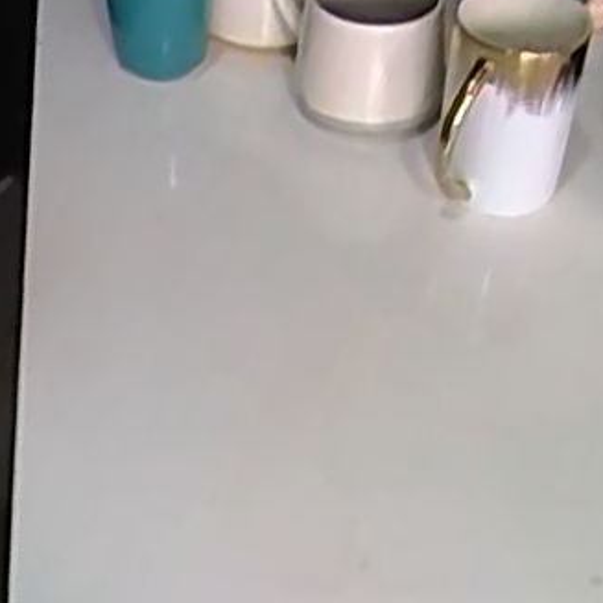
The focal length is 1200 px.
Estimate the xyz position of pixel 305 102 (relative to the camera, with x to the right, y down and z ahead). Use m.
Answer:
(0.002, -0.117, 0.730)

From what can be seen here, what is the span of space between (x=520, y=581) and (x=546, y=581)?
1.2 cm

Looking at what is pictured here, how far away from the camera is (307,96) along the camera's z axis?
727 millimetres

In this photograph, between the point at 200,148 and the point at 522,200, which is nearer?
the point at 522,200

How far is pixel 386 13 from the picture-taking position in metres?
0.709

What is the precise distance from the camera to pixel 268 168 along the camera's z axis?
78.5cm

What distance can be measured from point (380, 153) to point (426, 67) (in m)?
0.056

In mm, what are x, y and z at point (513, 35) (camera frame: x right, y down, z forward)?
(113, -140, 657)

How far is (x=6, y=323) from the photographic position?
1817mm

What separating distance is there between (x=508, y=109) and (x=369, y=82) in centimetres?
9.9

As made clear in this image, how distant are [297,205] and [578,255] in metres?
0.186

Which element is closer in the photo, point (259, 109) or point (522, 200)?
point (522, 200)

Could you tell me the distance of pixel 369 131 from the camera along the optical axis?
0.725 meters

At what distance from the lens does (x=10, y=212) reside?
6.940 ft

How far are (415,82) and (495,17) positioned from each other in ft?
0.230

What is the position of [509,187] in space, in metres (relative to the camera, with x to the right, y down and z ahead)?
(0.115, -0.062, 0.671)

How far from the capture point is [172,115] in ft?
2.654

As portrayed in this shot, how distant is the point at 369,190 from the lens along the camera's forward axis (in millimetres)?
747

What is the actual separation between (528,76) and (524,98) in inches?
0.47

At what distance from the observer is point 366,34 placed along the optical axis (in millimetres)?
679
